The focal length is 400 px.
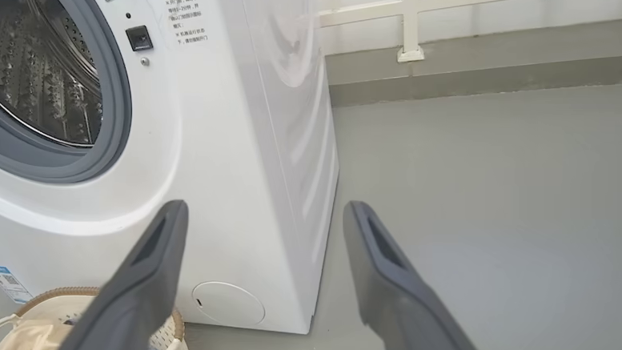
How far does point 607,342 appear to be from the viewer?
1.689 ft

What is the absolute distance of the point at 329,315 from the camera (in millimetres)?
595

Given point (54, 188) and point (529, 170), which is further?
point (529, 170)

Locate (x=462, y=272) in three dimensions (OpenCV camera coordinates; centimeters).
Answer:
(21.9, 14.2, 62.4)

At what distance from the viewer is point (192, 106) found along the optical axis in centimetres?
34.3

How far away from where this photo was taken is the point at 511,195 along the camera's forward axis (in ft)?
2.408

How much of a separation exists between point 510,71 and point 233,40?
0.855 meters

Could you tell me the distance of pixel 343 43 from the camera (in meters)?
1.138

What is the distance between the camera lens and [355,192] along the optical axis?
31.32 inches

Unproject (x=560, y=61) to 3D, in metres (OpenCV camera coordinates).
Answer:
(0.558, -0.257, 0.945)

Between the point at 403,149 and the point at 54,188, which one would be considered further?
the point at 403,149

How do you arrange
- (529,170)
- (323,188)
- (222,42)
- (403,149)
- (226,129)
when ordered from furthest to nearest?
(403,149) > (529,170) > (323,188) > (226,129) > (222,42)

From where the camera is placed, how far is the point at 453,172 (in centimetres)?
80.5

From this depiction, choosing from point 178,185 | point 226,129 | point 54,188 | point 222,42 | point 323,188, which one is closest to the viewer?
point 222,42

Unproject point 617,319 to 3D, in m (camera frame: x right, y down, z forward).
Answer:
(0.371, 0.175, 0.534)

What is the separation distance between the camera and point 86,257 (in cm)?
52.5

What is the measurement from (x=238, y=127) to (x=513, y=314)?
0.448m

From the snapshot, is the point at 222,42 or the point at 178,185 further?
the point at 178,185

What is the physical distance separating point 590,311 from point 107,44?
0.645 meters

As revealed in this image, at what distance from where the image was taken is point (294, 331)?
542mm

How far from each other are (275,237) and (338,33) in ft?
2.770

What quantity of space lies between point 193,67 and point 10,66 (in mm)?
444

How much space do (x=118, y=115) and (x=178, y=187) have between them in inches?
3.87
